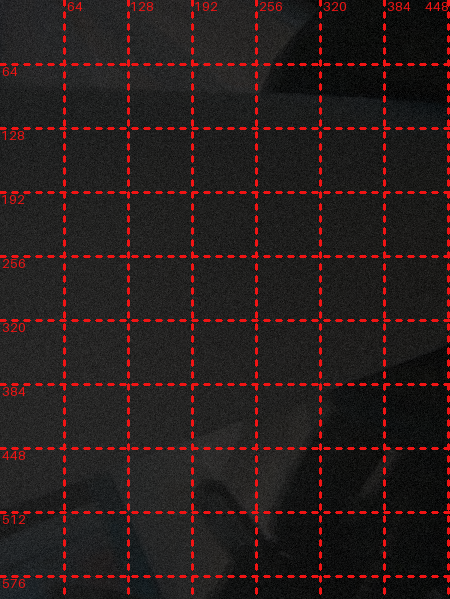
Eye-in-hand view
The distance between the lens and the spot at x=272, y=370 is 5.5 cm.
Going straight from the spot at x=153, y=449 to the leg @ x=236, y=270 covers 2.2 cm.
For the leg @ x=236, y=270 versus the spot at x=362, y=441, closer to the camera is the leg @ x=236, y=270.
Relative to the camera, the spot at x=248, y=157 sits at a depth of 5.3 cm.
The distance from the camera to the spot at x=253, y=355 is 5.3 cm.
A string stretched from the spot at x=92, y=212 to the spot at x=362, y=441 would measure 11.8 cm.
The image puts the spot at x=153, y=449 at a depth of 5.7 cm.
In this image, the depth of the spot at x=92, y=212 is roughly 5.0 cm.
